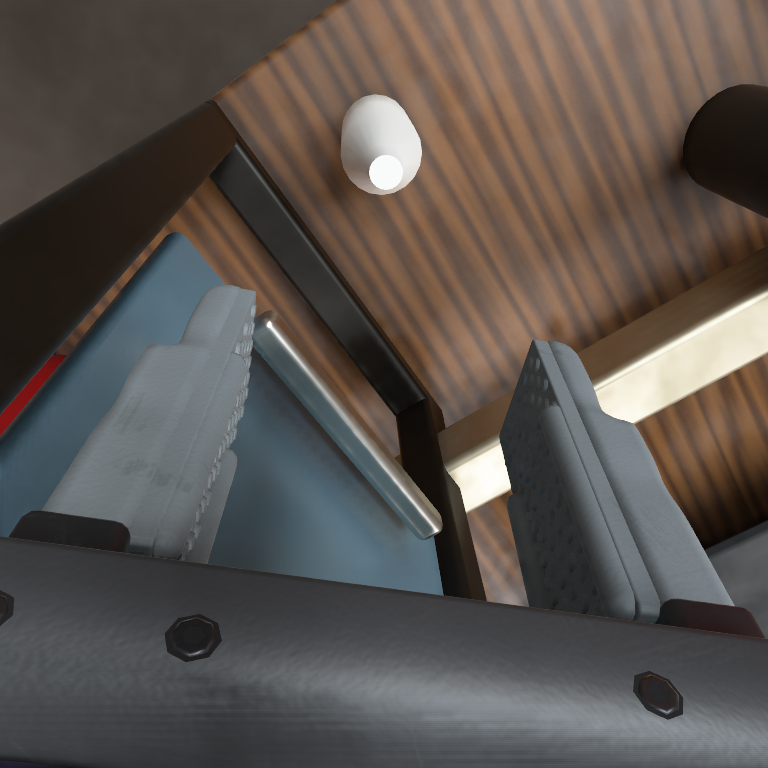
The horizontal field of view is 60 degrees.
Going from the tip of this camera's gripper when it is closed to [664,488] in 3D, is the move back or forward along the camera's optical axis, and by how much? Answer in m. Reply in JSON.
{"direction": "back", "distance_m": 0.045}

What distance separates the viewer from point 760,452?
0.57 m

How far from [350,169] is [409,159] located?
0.03 metres

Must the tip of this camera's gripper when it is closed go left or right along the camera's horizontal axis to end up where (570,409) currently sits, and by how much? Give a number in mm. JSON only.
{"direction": "right", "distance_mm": 35}

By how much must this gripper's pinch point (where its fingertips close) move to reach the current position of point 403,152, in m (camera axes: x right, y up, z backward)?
(0.009, 0.112, -0.181)

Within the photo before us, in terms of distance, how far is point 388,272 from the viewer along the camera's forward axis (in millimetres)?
477

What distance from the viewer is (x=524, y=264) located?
479 mm

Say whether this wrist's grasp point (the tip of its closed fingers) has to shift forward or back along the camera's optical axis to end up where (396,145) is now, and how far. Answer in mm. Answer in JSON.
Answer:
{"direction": "forward", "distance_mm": 178}

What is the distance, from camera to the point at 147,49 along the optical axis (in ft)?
3.49

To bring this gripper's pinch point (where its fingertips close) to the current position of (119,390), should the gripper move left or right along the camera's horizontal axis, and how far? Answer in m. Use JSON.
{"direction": "left", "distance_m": 0.073}

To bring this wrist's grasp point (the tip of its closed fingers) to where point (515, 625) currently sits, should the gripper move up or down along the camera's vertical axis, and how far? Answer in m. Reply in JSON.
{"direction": "down", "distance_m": 0.028}

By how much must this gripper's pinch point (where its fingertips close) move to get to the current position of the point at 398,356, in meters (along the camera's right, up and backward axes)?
(0.010, 0.017, -0.339)

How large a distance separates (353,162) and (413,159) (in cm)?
3.1

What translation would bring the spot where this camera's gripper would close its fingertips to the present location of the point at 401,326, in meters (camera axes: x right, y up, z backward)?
(0.013, 0.039, -0.344)

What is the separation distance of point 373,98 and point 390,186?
0.11 metres

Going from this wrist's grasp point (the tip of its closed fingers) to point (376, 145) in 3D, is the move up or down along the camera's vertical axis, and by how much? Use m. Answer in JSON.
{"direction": "up", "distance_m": 0.114}

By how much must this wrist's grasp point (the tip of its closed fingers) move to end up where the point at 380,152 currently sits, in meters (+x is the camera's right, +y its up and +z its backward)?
(-0.002, 0.106, -0.164)

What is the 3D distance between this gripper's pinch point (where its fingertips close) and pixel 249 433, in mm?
99

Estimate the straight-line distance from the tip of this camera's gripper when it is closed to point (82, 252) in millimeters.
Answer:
96

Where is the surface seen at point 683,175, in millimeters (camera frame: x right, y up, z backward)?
(204, 142, -453)
